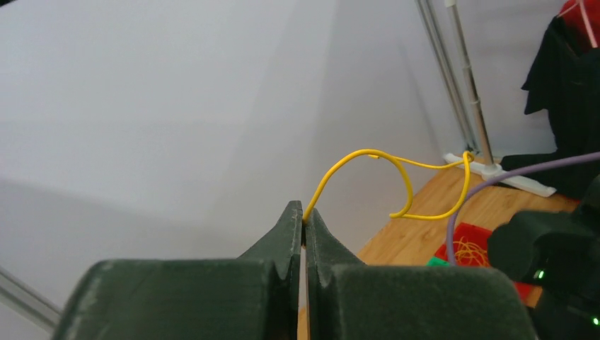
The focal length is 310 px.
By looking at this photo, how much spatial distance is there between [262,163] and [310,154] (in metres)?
0.138

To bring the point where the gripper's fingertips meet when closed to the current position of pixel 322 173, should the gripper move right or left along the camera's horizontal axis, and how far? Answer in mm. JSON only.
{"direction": "right", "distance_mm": 50}

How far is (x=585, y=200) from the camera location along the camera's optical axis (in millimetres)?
298

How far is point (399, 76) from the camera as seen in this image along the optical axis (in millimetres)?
926

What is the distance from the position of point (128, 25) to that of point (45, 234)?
441 millimetres

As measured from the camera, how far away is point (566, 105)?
2.214 ft

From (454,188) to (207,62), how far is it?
80.8 centimetres

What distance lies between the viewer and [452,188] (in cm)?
97.5

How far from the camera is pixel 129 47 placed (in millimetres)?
604

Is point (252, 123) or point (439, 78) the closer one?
point (252, 123)

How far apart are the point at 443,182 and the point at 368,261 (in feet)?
1.228

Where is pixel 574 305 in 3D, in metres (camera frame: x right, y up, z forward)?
(0.258, -0.127, 0.290)

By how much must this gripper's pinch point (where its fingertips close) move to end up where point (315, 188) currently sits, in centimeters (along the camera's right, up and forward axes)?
(2.8, -2.3, 70.7)

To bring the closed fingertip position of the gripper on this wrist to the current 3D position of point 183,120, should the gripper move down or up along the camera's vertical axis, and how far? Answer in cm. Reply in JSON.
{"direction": "up", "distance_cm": 13.6}

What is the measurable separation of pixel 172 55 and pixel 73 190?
33.8 centimetres

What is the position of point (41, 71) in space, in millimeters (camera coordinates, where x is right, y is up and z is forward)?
(-480, 185, 548)

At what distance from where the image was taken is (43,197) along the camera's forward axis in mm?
581

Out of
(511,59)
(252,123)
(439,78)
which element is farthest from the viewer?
(439,78)

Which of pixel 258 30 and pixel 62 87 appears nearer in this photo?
pixel 62 87

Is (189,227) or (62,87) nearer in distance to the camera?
(62,87)

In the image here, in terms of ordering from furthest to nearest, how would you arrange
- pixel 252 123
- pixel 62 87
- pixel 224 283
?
pixel 252 123 → pixel 62 87 → pixel 224 283

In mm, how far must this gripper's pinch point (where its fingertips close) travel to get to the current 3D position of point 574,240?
264

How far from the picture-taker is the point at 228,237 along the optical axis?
30.07 inches

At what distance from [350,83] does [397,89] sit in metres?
0.175

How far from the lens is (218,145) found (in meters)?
0.717

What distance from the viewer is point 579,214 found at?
0.989 ft

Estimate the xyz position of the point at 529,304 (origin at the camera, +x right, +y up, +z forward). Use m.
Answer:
(0.447, -0.262, 0.602)
